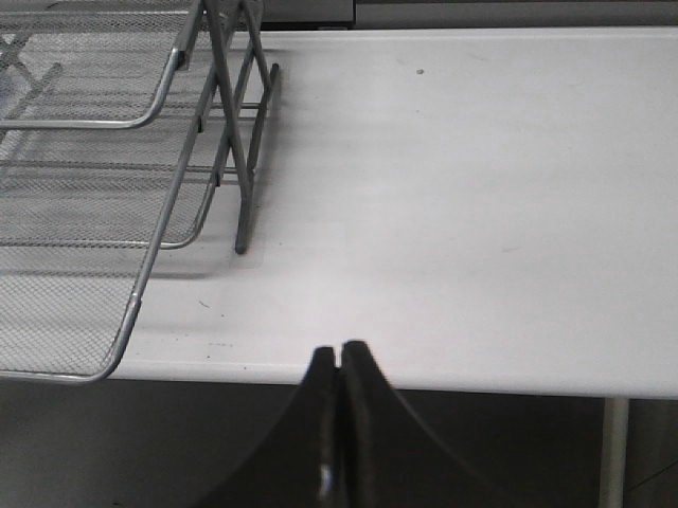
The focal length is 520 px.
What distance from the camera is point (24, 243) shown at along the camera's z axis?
1.512ft

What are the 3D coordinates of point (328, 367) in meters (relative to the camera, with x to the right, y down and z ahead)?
(-0.001, 0.024, 0.100)

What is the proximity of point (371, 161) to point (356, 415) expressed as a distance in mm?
478

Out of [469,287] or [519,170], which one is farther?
[519,170]

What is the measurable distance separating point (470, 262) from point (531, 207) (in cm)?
9.0

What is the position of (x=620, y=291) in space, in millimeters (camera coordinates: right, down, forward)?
(239, 42, 443)

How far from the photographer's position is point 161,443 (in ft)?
3.046

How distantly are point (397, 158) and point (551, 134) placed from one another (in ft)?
0.544

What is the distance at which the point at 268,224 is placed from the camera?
0.503 m

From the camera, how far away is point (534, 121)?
1.876 feet

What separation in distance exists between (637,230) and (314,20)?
0.464 m

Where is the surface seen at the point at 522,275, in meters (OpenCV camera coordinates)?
(0.163, 0.030, 0.456)

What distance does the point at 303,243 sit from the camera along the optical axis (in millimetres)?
488

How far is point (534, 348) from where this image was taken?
0.416 metres

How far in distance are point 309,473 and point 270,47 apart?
0.673 meters

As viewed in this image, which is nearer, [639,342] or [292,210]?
[639,342]

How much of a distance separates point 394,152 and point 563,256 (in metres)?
0.197

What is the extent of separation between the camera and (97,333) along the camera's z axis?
442 mm

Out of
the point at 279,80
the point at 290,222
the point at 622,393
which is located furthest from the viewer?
the point at 279,80

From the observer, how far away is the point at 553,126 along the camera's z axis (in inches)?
22.25

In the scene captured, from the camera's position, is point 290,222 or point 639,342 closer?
point 639,342

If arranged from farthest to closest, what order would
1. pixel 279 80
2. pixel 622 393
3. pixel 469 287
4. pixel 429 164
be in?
pixel 279 80 → pixel 429 164 → pixel 469 287 → pixel 622 393

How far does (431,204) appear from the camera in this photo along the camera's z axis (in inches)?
20.02
